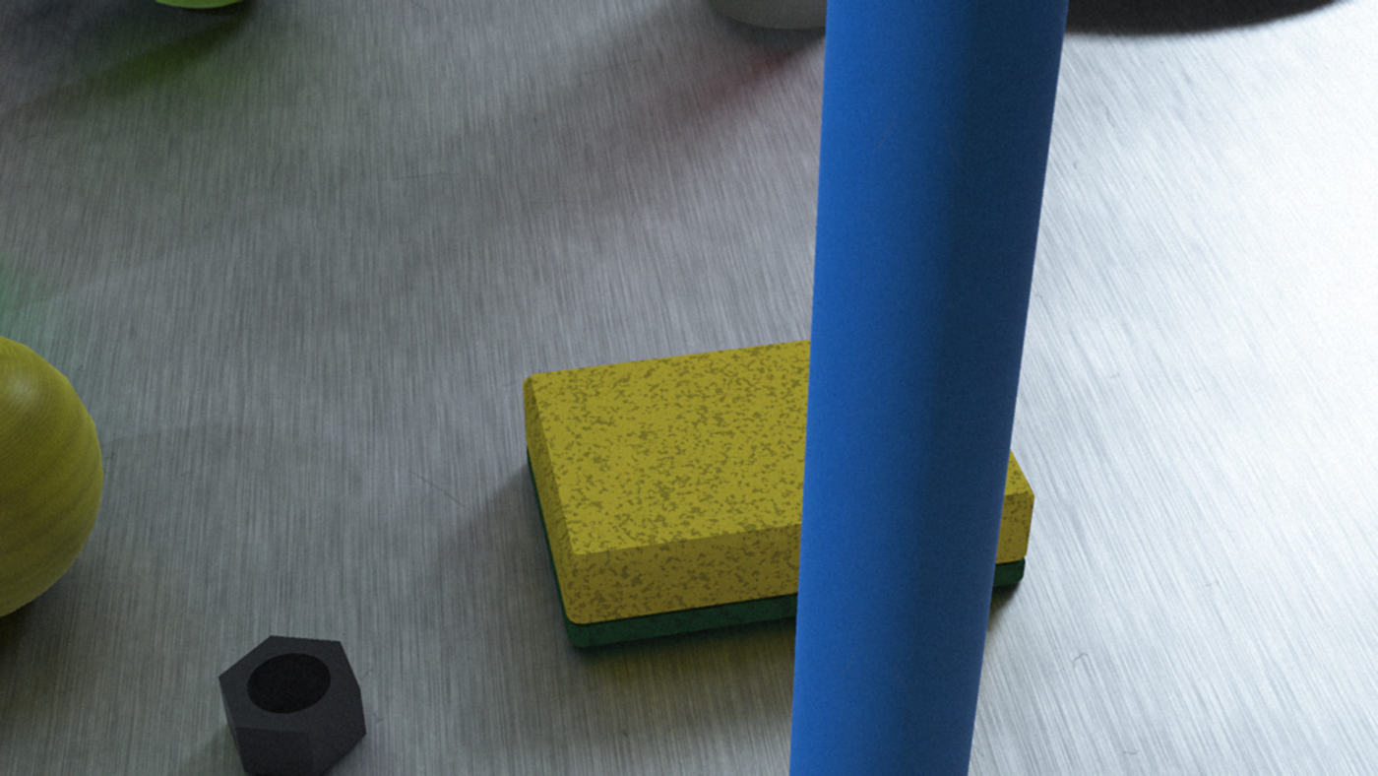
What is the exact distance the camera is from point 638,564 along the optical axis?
42.5cm

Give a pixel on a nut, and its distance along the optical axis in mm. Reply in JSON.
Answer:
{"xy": [299, 731], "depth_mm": 400}

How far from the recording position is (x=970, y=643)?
0.822 feet

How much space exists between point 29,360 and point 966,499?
0.860 ft

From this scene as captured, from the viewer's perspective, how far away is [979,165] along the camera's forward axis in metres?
0.204

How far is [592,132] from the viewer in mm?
609

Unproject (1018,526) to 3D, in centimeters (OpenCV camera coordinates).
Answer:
(7.2, 3.0, 44.2)

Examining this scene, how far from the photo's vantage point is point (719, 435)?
45.4 centimetres

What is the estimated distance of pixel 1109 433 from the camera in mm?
496

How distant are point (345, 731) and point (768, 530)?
0.318 feet

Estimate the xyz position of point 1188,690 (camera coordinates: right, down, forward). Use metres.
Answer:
(0.106, 0.064, 0.428)

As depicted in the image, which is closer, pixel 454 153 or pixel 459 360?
pixel 459 360

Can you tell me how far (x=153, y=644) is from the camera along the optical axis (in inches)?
17.25

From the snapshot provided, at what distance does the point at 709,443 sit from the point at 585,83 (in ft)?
0.701

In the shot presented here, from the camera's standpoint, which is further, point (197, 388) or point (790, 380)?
point (197, 388)

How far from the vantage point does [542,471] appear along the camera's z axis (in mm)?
447

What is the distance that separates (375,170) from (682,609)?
0.693 ft
